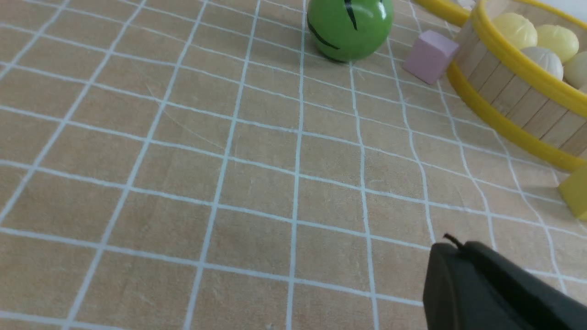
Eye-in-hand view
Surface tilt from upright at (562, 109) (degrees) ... 1
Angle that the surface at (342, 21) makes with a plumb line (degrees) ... 12
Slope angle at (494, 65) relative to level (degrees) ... 90
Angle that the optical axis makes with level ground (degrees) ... 44
